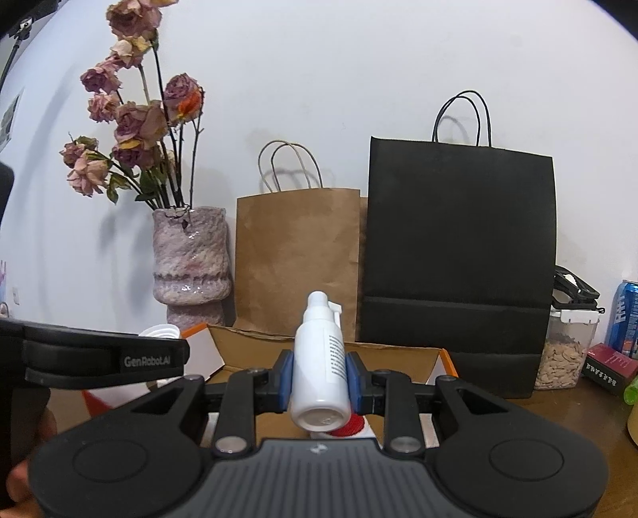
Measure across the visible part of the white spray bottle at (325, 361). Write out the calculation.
Real size ≈ 2.3 cm
Endpoints: (293, 365), (344, 359)
Size in pixels = √((344 − 293)² + (365 − 359)²) = 51 px
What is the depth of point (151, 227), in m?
0.552
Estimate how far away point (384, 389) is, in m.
0.098
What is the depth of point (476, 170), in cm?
30.5
